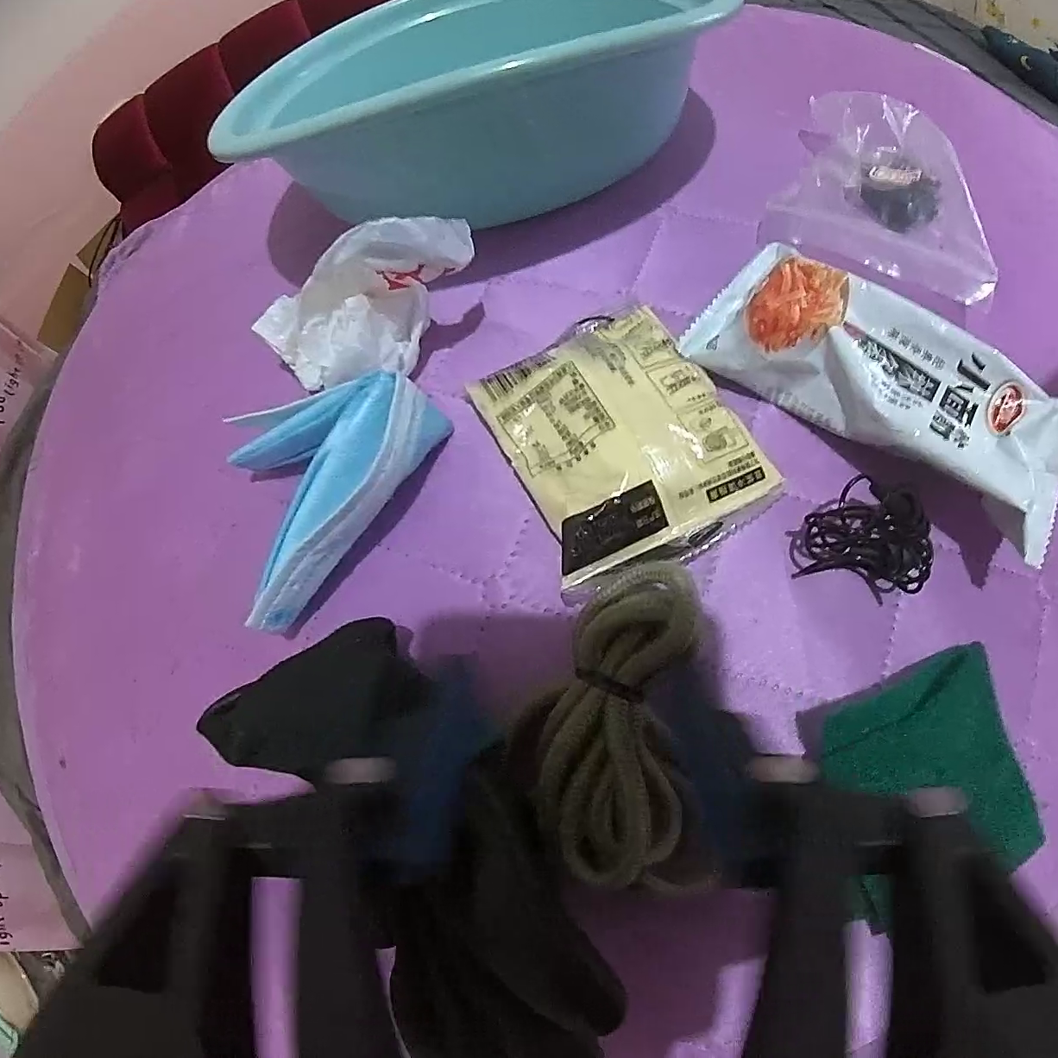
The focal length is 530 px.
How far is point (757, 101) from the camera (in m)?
0.229
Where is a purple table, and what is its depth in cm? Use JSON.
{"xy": [145, 541], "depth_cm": 18.9}
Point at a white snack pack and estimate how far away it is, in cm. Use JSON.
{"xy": [878, 386], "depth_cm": 13.6}
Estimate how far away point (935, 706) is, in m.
0.114
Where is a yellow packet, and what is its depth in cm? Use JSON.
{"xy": [628, 437], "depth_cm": 15.3}
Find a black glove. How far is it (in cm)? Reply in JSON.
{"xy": [300, 705], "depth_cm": 11.9}
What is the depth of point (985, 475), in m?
0.116
